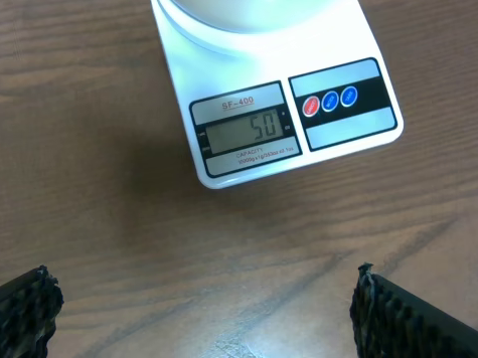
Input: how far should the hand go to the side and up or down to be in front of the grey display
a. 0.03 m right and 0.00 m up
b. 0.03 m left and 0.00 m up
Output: a. 0.03 m right and 0.00 m up
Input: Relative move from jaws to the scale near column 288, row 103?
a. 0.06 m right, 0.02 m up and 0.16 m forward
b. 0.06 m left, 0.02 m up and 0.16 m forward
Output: a. 0.06 m right, 0.02 m up and 0.16 m forward
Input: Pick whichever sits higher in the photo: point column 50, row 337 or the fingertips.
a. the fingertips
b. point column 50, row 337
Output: a. the fingertips
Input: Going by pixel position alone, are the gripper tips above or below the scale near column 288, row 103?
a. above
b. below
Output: b. below
